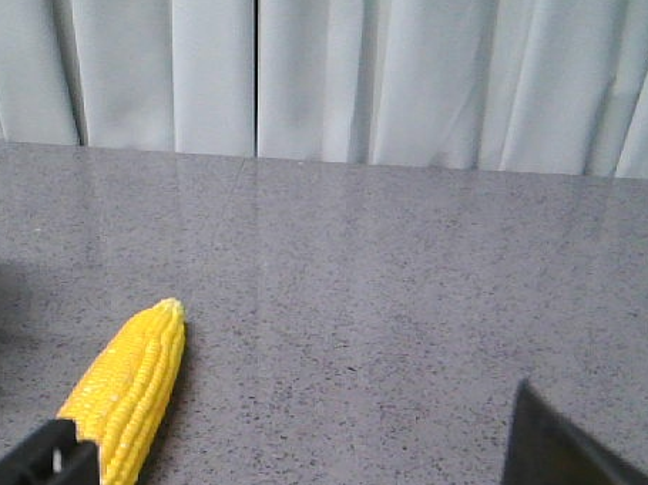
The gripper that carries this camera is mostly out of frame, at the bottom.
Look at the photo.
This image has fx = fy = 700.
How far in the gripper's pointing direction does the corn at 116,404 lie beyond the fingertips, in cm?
21.7 cm
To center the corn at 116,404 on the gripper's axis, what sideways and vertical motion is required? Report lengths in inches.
left 3.6 in, then down 4.8 in
